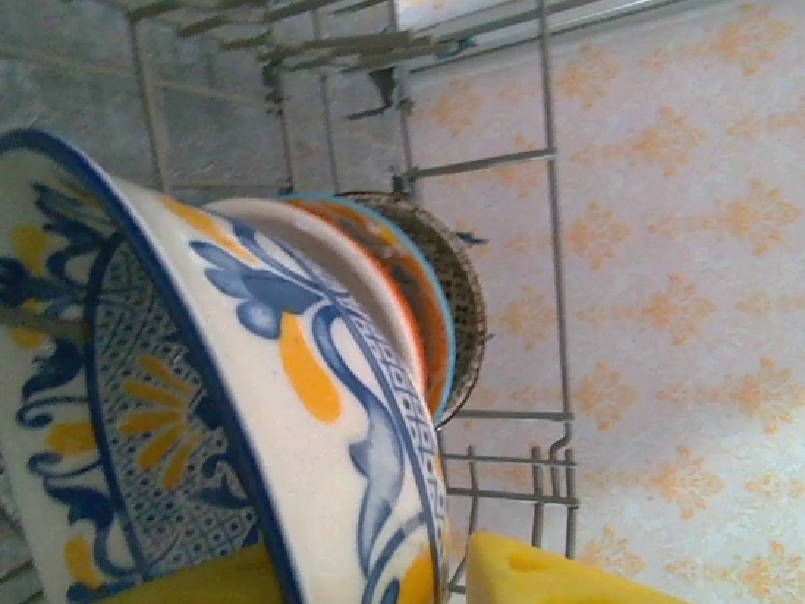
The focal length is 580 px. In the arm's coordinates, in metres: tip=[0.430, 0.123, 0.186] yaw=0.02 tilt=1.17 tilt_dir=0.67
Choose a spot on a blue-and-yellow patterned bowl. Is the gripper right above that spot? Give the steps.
Blue-and-yellow patterned bowl: pixel (213, 380)
Where the gripper would land: (32, 513)
Gap right in the image ≈ -0.045 m, after correcting for the viewing angle (in raw pixels, the point is right of the landing spot)
Gap up in the image ≈ 0.026 m
Image right, in the arm's axes = (cos(yaw), sin(yaw)) = (cos(0.02), sin(0.02)) = (1.000, 0.020)
Image up, in the arm's axes = (-sin(yaw), cos(yaw)) = (-0.020, 1.000)
Move = gap right × image right + gap up × image up = -0.045 × (1.000, 0.020) + 0.026 × (-0.020, 1.000) = (-0.046, 0.025) m
Target = tip + move = (0.430, 0.123) + (-0.046, 0.025) = (0.384, 0.148) m
Distance to move = √((-0.046)² + 0.025²) = 0.052 m
Lined up (within 0.02 m)? 0.052 ≥ 0.02, so no
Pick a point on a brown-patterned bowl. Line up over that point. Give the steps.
Brown-patterned bowl: pixel (467, 307)
Where the gripper would land: (32, 513)
Gap right in the image ≈ 0.132 m
Gap up in the image ≈ 0.069 m
Image right, in the arm's axes = (cos(yaw), sin(yaw)) = (cos(0.02), sin(0.02)) = (1.000, 0.020)
Image up, in the arm's axes = (-sin(yaw), cos(yaw)) = (-0.020, 1.000)
Move = gap right × image right + gap up × image up = 0.132 × (1.000, 0.020) + 0.069 × (-0.020, 1.000) = (0.131, 0.072) m
Target = tip + move = (0.430, 0.123) + (0.131, 0.072) = (0.561, 0.195) m
Distance to move = √(0.131² + 0.072²) = 0.149 m
Lined up before moving (within 0.02 m)? 0.149 ≥ 0.02, so no
